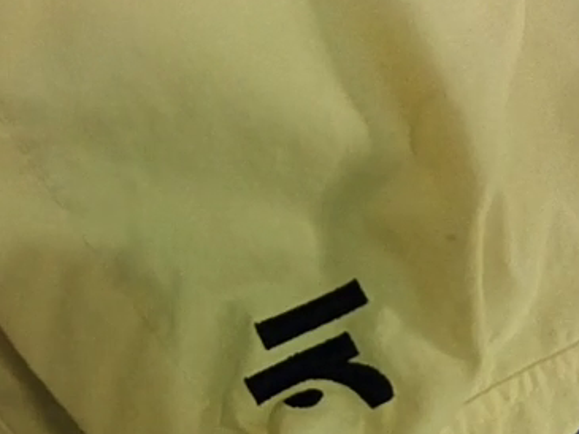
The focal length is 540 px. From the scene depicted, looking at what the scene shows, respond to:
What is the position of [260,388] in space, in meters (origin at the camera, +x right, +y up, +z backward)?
(-0.006, -0.035, -0.107)

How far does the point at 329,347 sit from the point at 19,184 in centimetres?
7.1

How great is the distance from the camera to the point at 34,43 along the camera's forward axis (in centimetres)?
9.1

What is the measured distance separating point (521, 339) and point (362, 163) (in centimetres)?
6.7

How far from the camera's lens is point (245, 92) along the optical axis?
105mm

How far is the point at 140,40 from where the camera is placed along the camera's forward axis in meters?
0.098

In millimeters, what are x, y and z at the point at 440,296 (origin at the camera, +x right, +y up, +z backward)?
(34, -18, -119)

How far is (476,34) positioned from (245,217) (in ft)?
0.245

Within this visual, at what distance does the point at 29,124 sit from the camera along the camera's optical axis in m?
0.092

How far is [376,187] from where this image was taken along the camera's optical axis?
118mm

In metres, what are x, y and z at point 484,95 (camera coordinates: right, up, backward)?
(0.048, 0.030, -0.125)

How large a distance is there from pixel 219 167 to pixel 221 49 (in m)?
0.024

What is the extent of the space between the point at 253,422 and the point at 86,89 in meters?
0.074

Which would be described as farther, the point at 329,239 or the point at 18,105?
the point at 329,239

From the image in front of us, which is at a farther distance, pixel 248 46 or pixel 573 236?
pixel 573 236

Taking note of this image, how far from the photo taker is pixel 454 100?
0.119 metres

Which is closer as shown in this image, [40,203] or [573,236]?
[40,203]

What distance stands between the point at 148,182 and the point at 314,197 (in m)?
0.035

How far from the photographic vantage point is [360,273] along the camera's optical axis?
0.116 metres

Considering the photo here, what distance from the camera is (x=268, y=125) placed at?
10.7cm

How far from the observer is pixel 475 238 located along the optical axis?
0.119 m

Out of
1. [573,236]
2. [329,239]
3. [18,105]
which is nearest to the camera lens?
[18,105]

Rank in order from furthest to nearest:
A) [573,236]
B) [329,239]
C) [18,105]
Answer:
[573,236] → [329,239] → [18,105]
